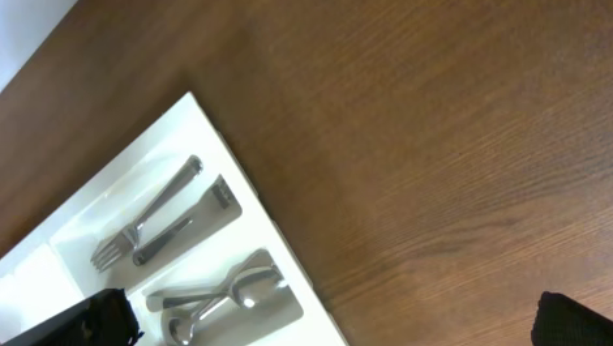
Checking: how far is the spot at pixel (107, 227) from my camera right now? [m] I'd say 0.490 metres.
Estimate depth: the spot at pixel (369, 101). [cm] The depth is 35.8 centimetres.
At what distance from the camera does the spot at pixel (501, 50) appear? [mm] Estimated at 310 millimetres.
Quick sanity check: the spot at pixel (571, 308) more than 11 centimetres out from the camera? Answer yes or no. No.
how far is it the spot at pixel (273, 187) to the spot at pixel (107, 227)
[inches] It's about 8.3 inches.
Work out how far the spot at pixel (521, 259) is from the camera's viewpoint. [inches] Approximately 13.1 inches.
